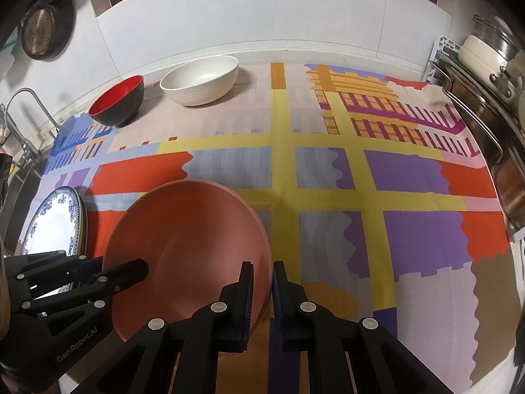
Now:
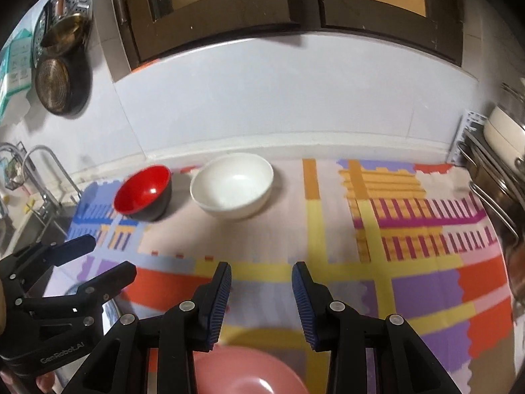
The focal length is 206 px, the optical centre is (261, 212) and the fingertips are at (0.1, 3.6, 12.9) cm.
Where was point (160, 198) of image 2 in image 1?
[131, 98]
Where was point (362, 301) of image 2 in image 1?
[332, 165]
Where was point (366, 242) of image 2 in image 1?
[334, 119]
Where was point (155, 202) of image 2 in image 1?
[125, 101]
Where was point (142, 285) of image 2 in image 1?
[108, 177]
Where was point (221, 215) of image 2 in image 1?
[187, 103]
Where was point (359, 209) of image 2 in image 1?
[326, 97]
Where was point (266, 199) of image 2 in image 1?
[231, 87]
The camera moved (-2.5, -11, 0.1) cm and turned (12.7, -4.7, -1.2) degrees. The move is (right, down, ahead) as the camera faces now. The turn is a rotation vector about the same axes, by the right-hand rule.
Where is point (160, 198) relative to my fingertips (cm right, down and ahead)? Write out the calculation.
Same point in image 1: (131, 98)
Lens distortion: too large to triangulate
Depth ≈ 29.5 cm
Right of the camera ≈ -15.9 cm
Down from the camera ≈ -2.2 cm
From the fingertips = (right, down, depth) − fingertips = (-15.9, -2.2, 29.5) − (0.1, 3.6, 12.9) = (-16.0, -5.8, 16.6) cm
Would the fingertips close on that exact spot? no
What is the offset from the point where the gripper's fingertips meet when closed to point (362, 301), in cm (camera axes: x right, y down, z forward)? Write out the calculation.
Same point in image 1: (332, 165)
Lens distortion: too large to triangulate
Depth ≈ 21.0 cm
Right of the camera ≈ 12.1 cm
Down from the camera ≈ 10.7 cm
From the fingertips = (right, down, depth) − fingertips = (12.1, 10.7, 21.0) − (0.1, 3.6, 12.9) = (12.0, 7.1, 8.1) cm
Would the fingertips close on that exact spot? no
